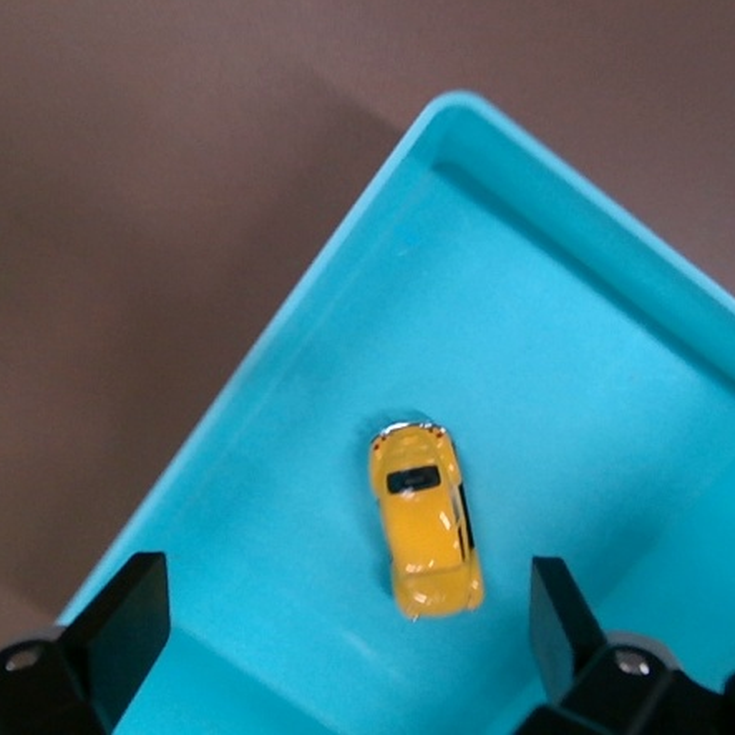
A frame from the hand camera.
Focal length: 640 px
**hmm, the yellow beetle car at column 417, row 485... left of my hand or right? Reply in plain English.**
My answer: right.

**What is the forward (approach-axis) distance from the jaw tips to the yellow beetle car at column 417, row 485? Reply in plain English.**
About 13.9 cm.

